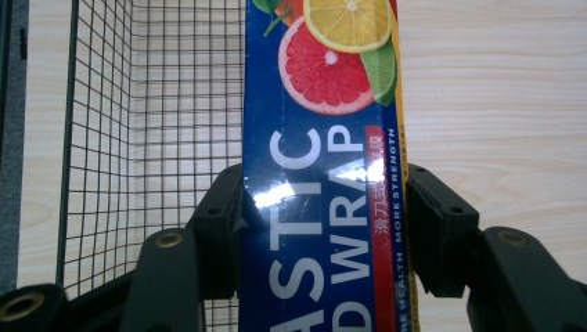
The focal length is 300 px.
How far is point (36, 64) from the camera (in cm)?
24.1
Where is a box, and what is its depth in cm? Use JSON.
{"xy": [327, 280], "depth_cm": 7.7}
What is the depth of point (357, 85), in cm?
8.6
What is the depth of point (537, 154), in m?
0.267
